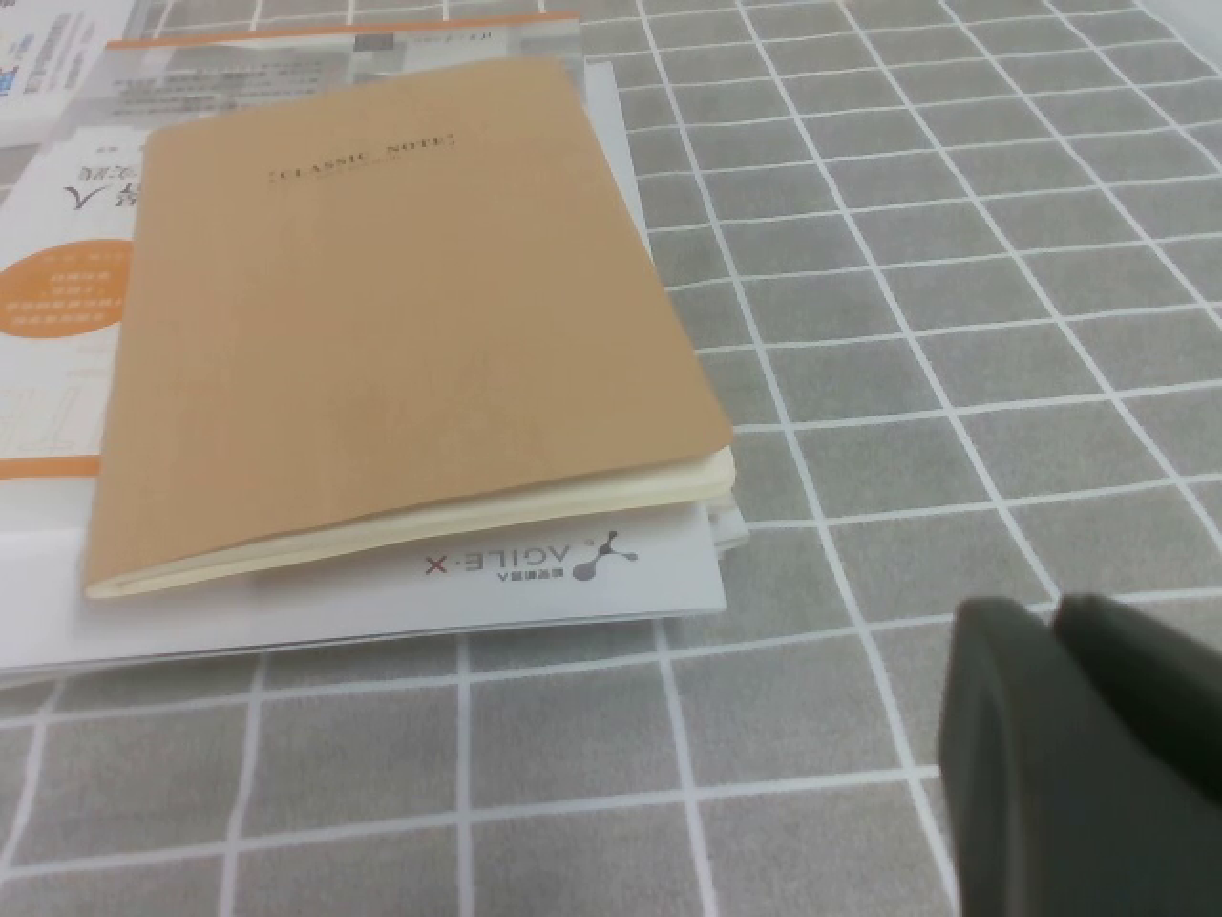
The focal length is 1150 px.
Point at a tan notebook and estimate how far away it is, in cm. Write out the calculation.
Location: (384, 308)
Opposite edges: (117, 357), (655, 272)
Size in pixels = sqrt((655 - 117)^2 + (357 - 272)^2) = 545 px
Real size ≈ 13.8 cm
Depth = focal length * real size / size in pixels = 1150 * 13.8 / 545 = 29.1 cm
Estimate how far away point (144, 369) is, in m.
0.289
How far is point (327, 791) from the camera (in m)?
0.249
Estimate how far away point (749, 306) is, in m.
0.374
